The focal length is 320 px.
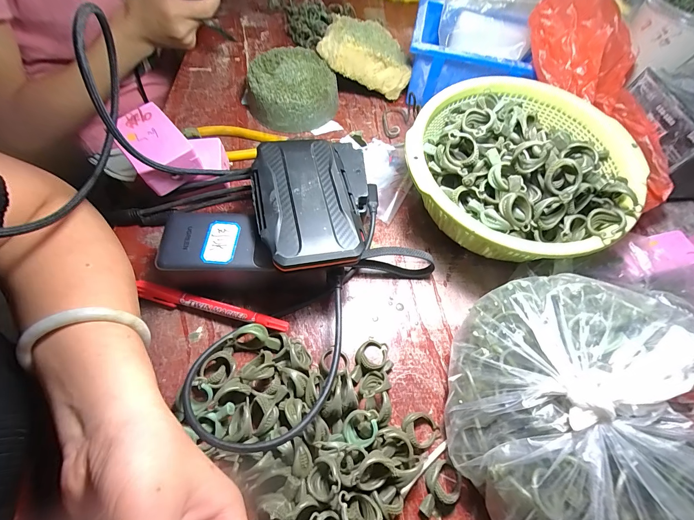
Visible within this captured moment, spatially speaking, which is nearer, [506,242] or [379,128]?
[506,242]

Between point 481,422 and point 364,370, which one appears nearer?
point 481,422

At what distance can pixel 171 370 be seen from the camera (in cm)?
25.2

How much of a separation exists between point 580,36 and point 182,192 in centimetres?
42.1

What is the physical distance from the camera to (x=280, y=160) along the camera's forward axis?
0.267 m

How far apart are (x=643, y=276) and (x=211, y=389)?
1.143 ft

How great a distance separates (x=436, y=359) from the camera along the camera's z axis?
0.270 metres

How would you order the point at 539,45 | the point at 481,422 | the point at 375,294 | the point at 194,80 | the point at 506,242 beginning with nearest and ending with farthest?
the point at 481,422
the point at 506,242
the point at 375,294
the point at 539,45
the point at 194,80

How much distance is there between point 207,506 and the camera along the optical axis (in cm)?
16.5

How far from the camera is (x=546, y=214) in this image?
0.870 feet

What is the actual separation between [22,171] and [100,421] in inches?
7.68

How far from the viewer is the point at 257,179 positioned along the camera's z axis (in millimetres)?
261

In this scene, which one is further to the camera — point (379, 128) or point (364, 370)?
point (379, 128)

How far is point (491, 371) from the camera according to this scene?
8.31 inches

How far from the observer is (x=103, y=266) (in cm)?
23.9

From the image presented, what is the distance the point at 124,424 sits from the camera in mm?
168

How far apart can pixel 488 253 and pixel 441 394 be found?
13.0cm

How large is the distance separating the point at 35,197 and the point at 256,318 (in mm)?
185

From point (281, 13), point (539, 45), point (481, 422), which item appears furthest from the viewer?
point (281, 13)

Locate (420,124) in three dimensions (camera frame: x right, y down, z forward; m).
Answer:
(0.068, -0.125, 0.292)

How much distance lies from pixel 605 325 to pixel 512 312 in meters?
0.051

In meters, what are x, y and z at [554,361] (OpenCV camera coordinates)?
(0.125, 0.061, 0.192)

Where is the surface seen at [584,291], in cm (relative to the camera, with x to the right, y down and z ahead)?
(15.6, 2.1, 21.0)
